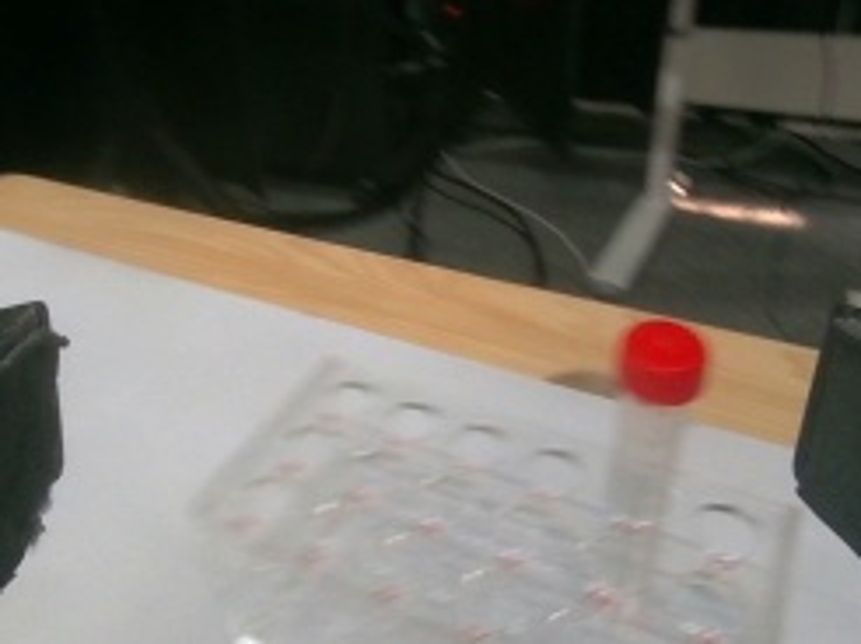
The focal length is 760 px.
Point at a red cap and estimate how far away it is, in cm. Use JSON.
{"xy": [663, 365], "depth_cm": 17.8}
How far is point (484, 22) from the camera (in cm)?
204.7
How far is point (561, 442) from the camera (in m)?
0.24
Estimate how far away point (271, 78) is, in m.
1.54
